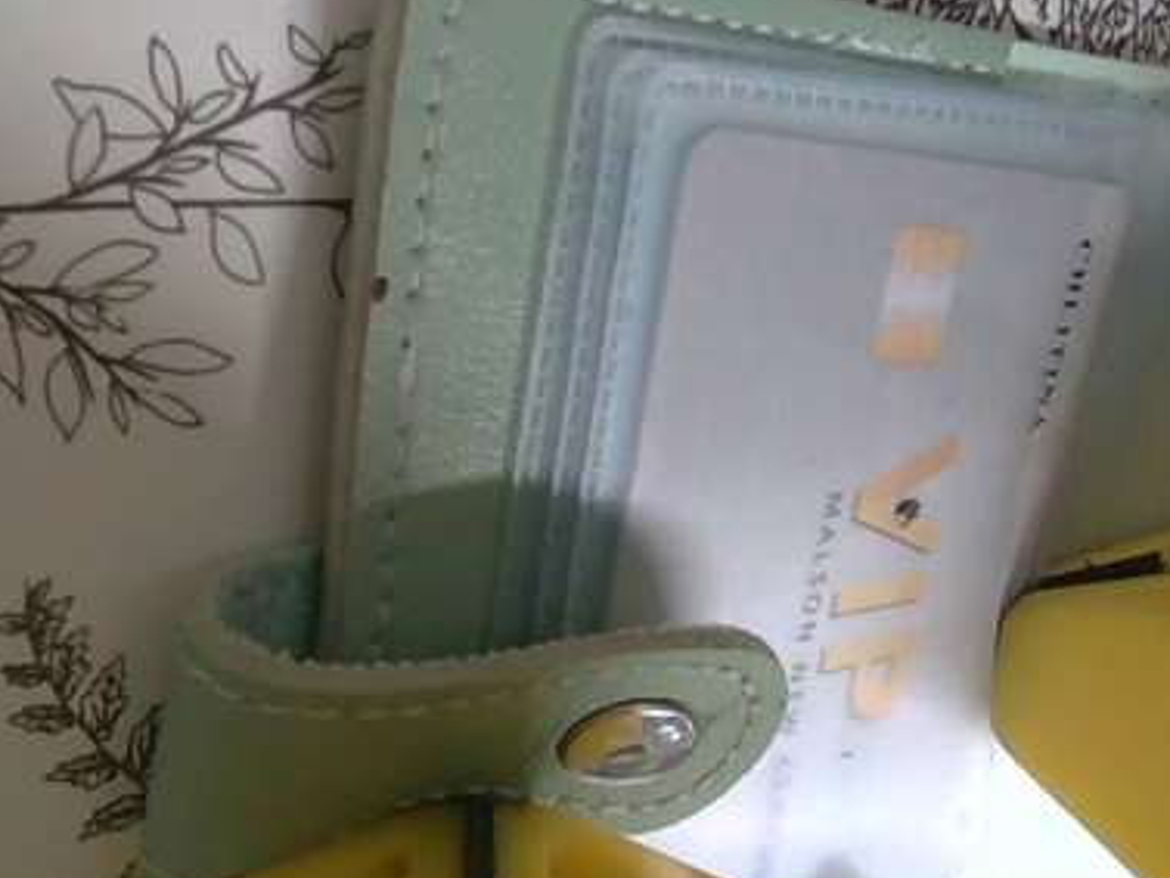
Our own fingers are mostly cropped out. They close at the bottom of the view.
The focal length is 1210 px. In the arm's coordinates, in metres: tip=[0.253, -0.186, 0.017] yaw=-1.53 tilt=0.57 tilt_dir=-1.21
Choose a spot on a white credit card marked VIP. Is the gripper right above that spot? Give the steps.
White credit card marked VIP: pixel (848, 457)
Spot straight below the gripper: (444, 833)
Error right in the image ≈ 0.034 m
Error up in the image ≈ 0.028 m
Image right, in the arm's axes = (cos(yaw), sin(yaw)) = (cos(-1.53), sin(-1.53)) = (0.041, -0.999)
Image up, in the arm's axes = (-sin(yaw), cos(yaw)) = (0.999, 0.041)
Move = error right * image right + error up * image up = 0.034 * (0.041, -0.999) + 0.028 * (0.999, 0.041) = (0.029, -0.033) m
Goal = tip + move = (0.253, -0.186) + (0.029, -0.033) = (0.282, -0.219) m
Distance to move = sqrt(0.029^2 + (-0.033)^2) = 0.044 m
Lined up (within 0.02 m)? 0.044 >= 0.02, so no
